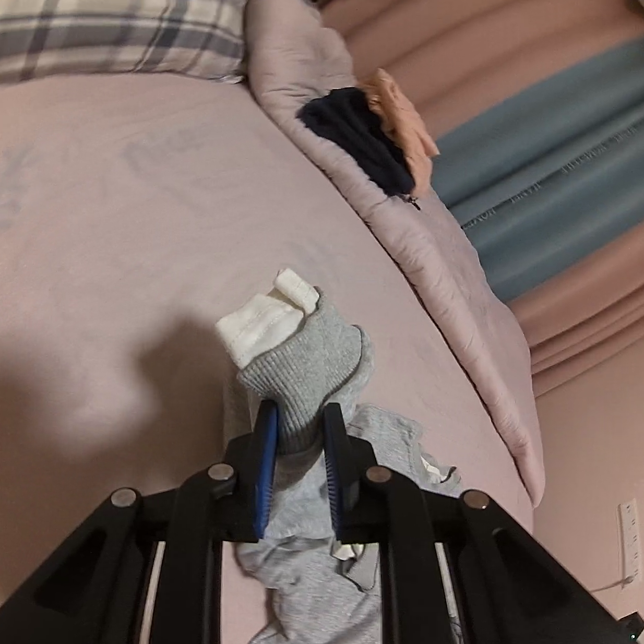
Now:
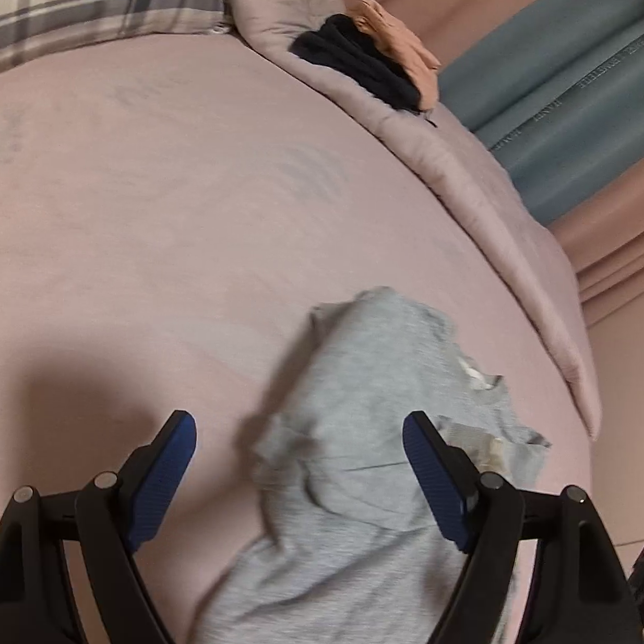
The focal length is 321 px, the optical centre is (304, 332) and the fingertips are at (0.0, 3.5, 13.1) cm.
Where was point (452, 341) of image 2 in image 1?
[417, 443]
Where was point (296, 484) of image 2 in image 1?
[288, 576]
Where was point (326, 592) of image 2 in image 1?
out of view
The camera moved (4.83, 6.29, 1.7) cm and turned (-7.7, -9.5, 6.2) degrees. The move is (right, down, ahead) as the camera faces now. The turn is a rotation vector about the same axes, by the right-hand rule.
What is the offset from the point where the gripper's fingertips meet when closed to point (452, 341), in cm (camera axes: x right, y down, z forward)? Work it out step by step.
Same point in image 1: (417, 443)
Lens distortion: too large to triangulate
Estimated depth ~ 34.0 cm
Right of the camera ~ 16.8 cm
Down from the camera ~ 1.0 cm
From the fingertips = (right, down, depth) - fingertips = (16.8, 1.0, 34.0) - (0.0, 3.5, 13.1) = (16.8, -2.5, 20.9) cm
Between the fingers? no
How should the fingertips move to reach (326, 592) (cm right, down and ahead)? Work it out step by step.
Same point in image 1: out of view, so can't triangulate
Estimated depth ~ 15.3 cm
Right of the camera ~ 1.4 cm
Down from the camera ~ 16.4 cm
From the fingertips = (right, down, depth) - fingertips = (1.4, 16.4, 15.3) - (0.0, 3.5, 13.1) = (1.4, 12.9, 2.2) cm
Between the fingers? no
